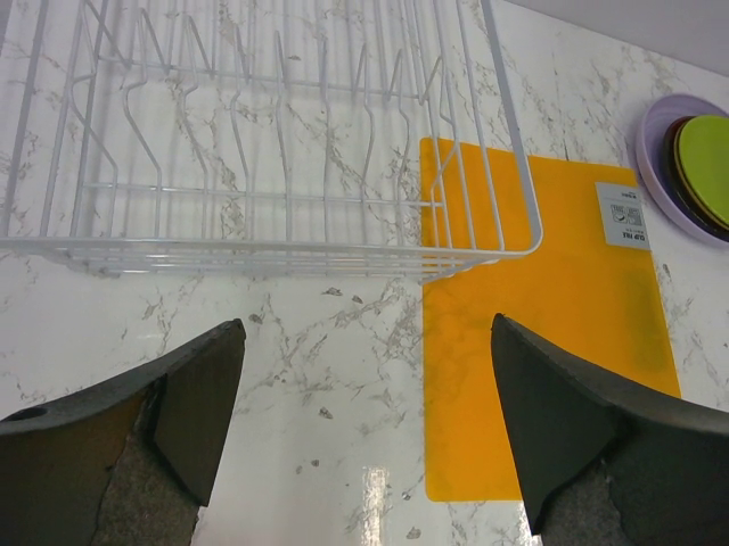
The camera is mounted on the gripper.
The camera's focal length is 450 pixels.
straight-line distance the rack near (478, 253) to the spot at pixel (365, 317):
12cm
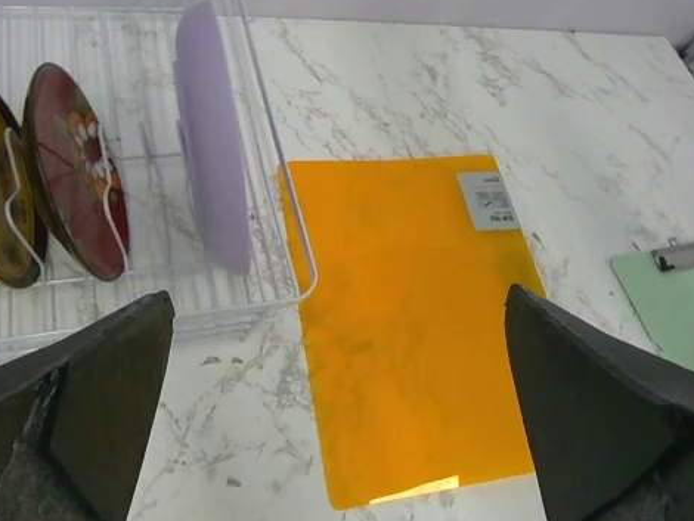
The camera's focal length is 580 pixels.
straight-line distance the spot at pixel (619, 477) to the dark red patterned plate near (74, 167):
40cm
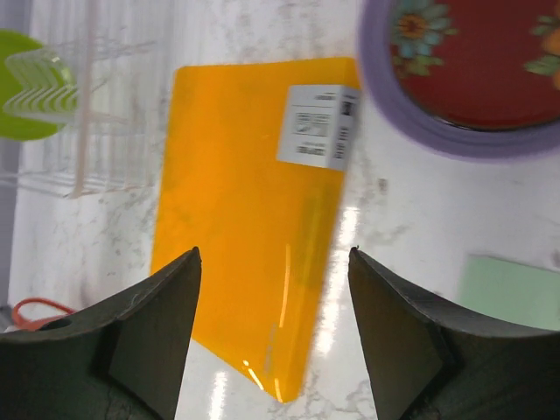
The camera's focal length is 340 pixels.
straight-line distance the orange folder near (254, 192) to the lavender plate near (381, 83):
16cm
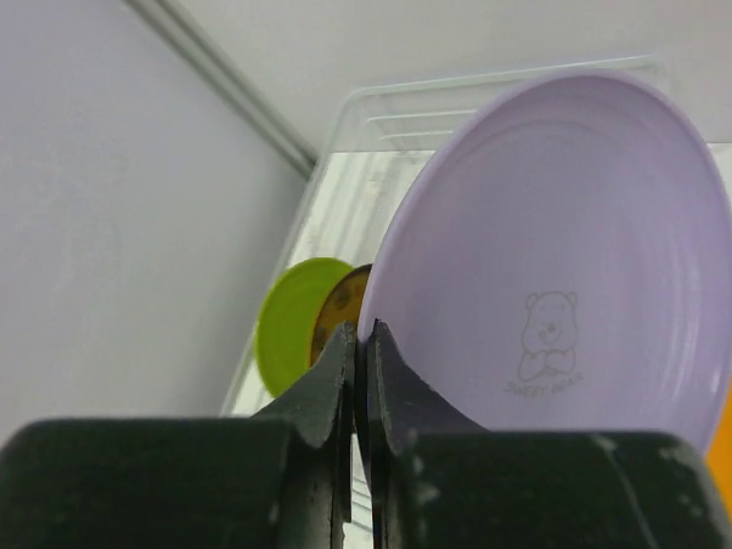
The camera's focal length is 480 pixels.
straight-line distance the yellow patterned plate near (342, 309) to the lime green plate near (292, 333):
6cm
